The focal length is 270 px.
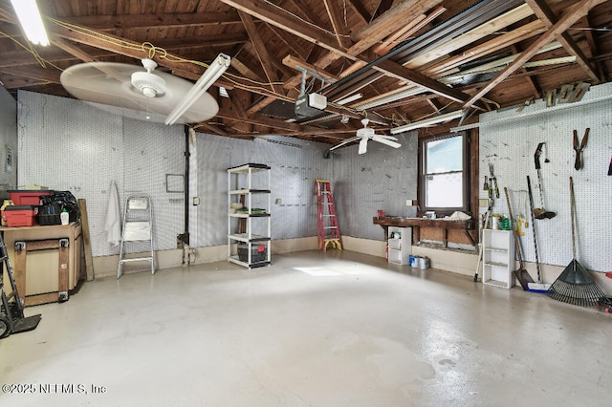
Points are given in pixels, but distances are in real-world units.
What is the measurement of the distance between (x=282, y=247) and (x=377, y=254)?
248cm

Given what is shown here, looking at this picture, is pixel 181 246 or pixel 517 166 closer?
pixel 517 166

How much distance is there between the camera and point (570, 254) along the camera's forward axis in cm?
402

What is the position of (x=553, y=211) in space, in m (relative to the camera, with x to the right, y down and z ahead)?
(3.82, 0.13, 4.19)

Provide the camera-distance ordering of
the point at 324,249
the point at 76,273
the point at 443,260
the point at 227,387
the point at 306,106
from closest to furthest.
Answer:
the point at 227,387, the point at 306,106, the point at 76,273, the point at 443,260, the point at 324,249

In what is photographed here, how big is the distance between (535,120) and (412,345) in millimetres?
4188

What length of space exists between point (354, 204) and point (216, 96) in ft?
14.9

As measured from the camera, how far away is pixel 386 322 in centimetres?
307

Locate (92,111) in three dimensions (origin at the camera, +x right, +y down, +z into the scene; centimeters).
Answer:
(-378, -163, 479)

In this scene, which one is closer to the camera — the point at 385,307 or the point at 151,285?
the point at 385,307

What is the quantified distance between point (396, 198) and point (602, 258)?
3.48 meters

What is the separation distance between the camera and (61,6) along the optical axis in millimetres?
2641

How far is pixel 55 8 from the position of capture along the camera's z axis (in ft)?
8.61

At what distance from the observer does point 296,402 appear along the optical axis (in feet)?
6.02

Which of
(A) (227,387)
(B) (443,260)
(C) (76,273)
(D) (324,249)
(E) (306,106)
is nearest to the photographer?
(A) (227,387)

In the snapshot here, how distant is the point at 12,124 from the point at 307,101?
14.6 feet

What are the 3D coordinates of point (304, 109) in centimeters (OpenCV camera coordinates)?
(-2, -113, 325)

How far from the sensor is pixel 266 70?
3.47 m

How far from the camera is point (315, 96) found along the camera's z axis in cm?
311

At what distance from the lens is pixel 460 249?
5387 mm

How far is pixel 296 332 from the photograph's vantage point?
2.84m

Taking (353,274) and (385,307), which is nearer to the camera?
(385,307)

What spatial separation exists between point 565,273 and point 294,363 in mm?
4141
